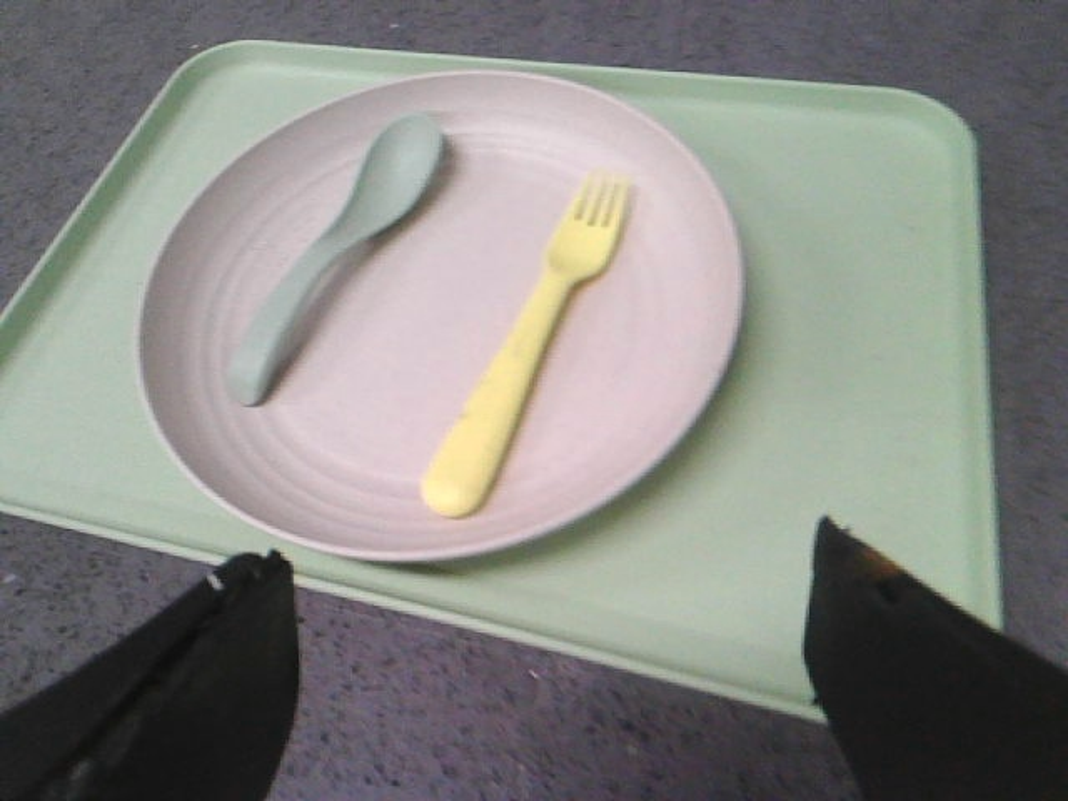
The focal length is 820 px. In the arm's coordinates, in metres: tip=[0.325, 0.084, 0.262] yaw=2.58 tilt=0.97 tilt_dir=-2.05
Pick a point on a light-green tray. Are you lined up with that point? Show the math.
Light-green tray: at (851, 409)
Spot straight below the gripper: (614, 787)
Offset right in the image: about 0.091 m
Offset up in the image: about 0.118 m
Image right, in the arm's axes = (cos(yaw), sin(yaw)) = (cos(2.58), sin(2.58)) = (-0.846, 0.533)
Image up, in the arm's axes = (-sin(yaw), cos(yaw)) = (-0.533, -0.846)
Move = offset right * image right + offset up * image up = 0.091 * (-0.846, 0.533) + 0.118 * (-0.533, -0.846) = (-0.140, -0.051) m
New position = tip + move = (0.325, 0.084) + (-0.140, -0.051) = (0.185, 0.033) m
Distance to move = sqrt((-0.140)^2 + (-0.051)^2) = 0.149 m
Lined up (within 0.02 m)? 0.149 >= 0.02, so no
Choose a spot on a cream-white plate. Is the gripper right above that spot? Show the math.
Cream-white plate: at (321, 466)
Spot straight below the gripper: (614, 787)
Offset right in the image: about -0.100 m
Offset up in the image: about 0.108 m
Image right, in the arm's axes = (cos(yaw), sin(yaw)) = (cos(2.58), sin(2.58)) = (-0.846, 0.533)
Image up, in the arm's axes = (-sin(yaw), cos(yaw)) = (-0.533, -0.846)
Move = offset right * image right + offset up * image up = -0.100 * (-0.846, 0.533) + 0.108 * (-0.533, -0.846) = (0.027, -0.145) m
New position = tip + move = (0.325, 0.084) + (0.027, -0.145) = (0.352, -0.061) m
Distance to move = sqrt(0.027^2 + (-0.145)^2) = 0.147 m
Lined up (within 0.02 m)? 0.147 >= 0.02, so no
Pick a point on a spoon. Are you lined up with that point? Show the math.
Spoon: at (403, 157)
Spot straight below the gripper: (614, 787)
Offset right in the image: about -0.075 m
Offset up in the image: about 0.248 m
Image right, in the arm's axes = (cos(yaw), sin(yaw)) = (cos(2.58), sin(2.58)) = (-0.846, 0.533)
Image up, in the arm's axes = (-sin(yaw), cos(yaw)) = (-0.533, -0.846)
Move = offset right * image right + offset up * image up = -0.075 * (-0.846, 0.533) + 0.248 * (-0.533, -0.846) = (-0.069, -0.250) m
New position = tip + move = (0.325, 0.084) + (-0.069, -0.250) = (0.256, -0.166) m
Distance to move = sqrt((-0.069)^2 + (-0.250)^2) = 0.259 m
Lined up (within 0.02 m)? 0.259 >= 0.02, so no
